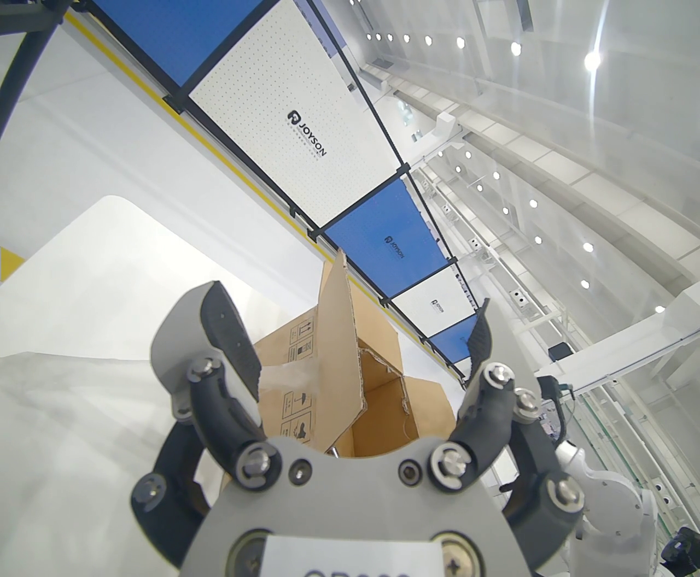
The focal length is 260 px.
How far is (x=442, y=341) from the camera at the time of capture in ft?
14.919

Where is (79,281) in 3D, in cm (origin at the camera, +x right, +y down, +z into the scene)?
(-33.6, -0.9, 29.6)

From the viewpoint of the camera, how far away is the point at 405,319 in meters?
3.952

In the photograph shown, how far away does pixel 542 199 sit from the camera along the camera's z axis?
26.209ft

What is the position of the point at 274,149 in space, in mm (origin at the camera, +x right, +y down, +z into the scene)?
(-657, -1126, 2068)

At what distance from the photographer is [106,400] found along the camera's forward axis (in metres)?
0.264

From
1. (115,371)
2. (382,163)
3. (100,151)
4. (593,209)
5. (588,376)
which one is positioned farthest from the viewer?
(593,209)

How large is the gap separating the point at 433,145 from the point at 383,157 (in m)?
8.682

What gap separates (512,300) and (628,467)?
566.7 centimetres

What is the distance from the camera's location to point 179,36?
1.517 meters

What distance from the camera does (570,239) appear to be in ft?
25.230

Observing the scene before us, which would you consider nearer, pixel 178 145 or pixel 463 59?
pixel 178 145

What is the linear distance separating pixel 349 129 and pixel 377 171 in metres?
0.433

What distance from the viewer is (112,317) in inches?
12.18

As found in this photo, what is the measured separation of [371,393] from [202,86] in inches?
89.49

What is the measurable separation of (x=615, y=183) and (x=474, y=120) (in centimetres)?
523.6

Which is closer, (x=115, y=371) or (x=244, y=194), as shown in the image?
(x=115, y=371)

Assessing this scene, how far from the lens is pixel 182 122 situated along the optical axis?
67.13 inches

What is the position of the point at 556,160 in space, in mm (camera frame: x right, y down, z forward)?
(5919, -3813, 7396)

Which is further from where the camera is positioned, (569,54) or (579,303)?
(579,303)

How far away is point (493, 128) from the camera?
29.097 ft

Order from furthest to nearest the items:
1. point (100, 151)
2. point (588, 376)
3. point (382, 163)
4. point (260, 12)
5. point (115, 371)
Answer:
point (588, 376), point (382, 163), point (260, 12), point (100, 151), point (115, 371)

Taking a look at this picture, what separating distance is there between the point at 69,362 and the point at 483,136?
1142.1 cm
